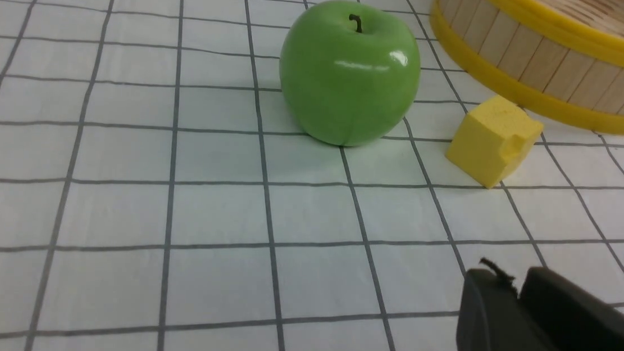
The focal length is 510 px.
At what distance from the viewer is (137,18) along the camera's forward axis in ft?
1.181

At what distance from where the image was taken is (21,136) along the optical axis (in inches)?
10.46

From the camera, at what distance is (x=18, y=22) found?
1.088ft

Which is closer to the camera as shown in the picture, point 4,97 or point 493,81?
point 4,97

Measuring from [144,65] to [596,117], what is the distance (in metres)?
0.313

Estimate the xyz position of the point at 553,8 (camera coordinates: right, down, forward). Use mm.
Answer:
(210, -145, 443)

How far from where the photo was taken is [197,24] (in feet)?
1.209

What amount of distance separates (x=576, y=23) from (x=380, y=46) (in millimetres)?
152

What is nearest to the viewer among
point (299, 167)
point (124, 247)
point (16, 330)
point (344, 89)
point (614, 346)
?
point (614, 346)

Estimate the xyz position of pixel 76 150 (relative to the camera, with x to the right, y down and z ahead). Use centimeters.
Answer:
(-12.3, -1.3, 26.7)

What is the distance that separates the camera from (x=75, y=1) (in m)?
0.360

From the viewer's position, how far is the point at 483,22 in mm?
371

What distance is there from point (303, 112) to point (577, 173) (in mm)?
189

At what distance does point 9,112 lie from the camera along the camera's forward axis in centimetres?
27.6

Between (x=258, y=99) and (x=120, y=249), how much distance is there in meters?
0.134

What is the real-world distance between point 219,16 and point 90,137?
0.154 m

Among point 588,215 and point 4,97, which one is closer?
point 4,97

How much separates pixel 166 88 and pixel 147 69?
0.070 feet

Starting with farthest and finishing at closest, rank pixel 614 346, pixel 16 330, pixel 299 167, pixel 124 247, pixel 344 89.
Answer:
1. pixel 299 167
2. pixel 344 89
3. pixel 124 247
4. pixel 16 330
5. pixel 614 346

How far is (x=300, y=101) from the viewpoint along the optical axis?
0.282 metres

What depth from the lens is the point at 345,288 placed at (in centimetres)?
24.0

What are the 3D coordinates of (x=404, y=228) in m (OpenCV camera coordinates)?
(0.050, 0.028, 0.273)
